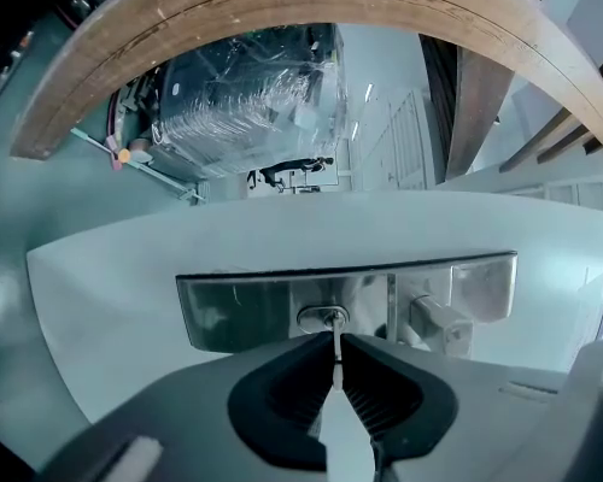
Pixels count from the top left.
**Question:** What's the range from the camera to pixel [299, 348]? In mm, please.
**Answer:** ~83 mm

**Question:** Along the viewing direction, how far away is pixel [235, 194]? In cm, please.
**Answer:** ~214.1 cm

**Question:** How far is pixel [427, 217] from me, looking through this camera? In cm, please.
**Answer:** ~12.2 cm

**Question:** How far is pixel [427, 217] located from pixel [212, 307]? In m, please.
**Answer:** ~0.189 m

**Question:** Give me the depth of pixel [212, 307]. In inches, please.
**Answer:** ~5.6 in

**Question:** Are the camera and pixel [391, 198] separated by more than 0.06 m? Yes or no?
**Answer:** Yes

